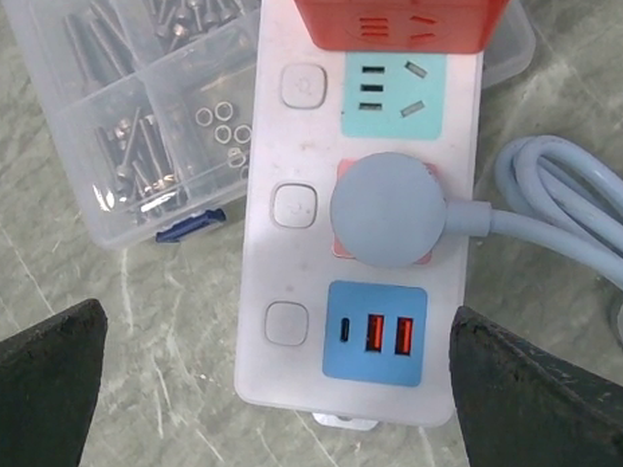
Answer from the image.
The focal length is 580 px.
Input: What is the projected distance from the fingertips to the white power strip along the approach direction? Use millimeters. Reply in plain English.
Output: Roughly 13 millimeters ahead of the tips.
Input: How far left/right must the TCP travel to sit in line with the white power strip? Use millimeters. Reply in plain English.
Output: It's 3 millimeters right.
